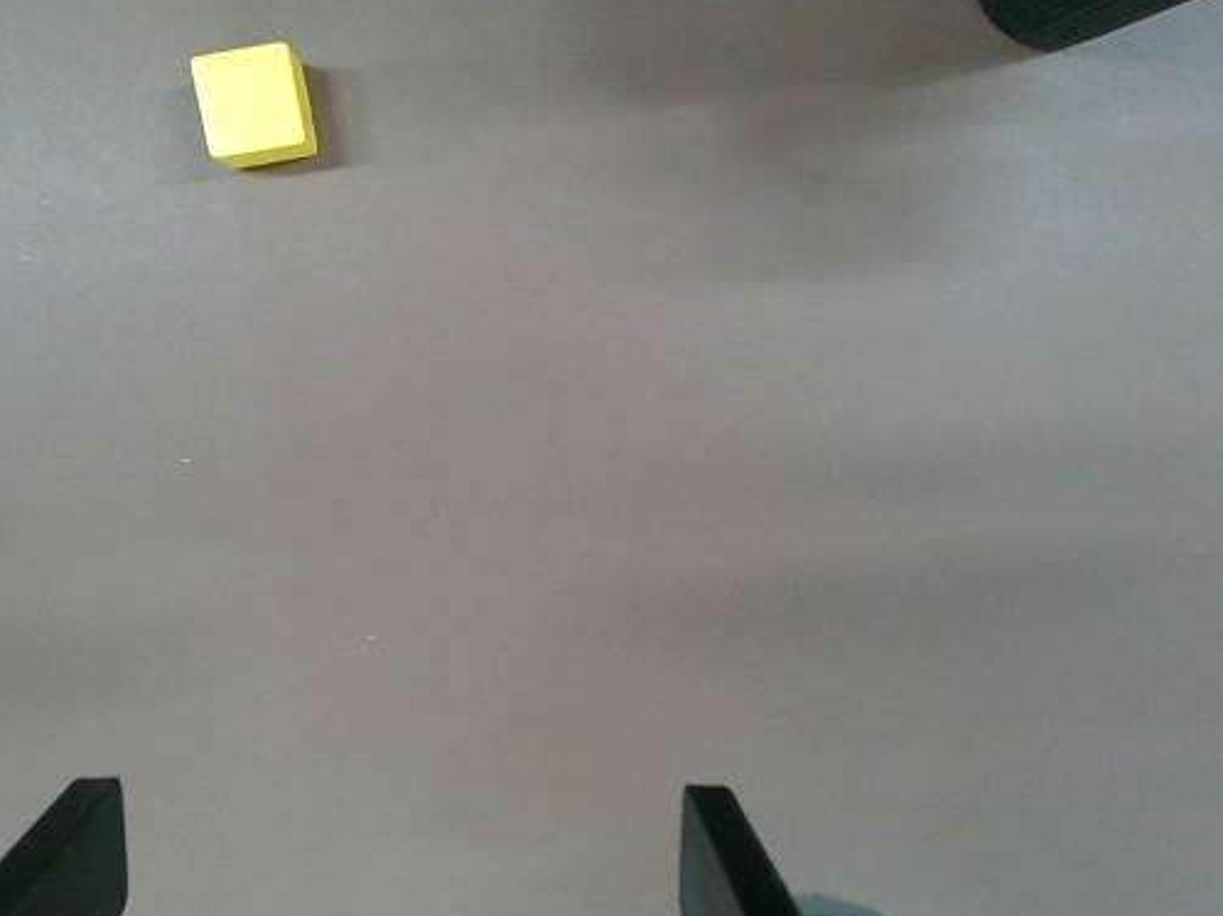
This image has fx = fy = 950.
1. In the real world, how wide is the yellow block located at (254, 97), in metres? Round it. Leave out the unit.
0.05
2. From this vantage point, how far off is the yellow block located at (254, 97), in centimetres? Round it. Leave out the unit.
47
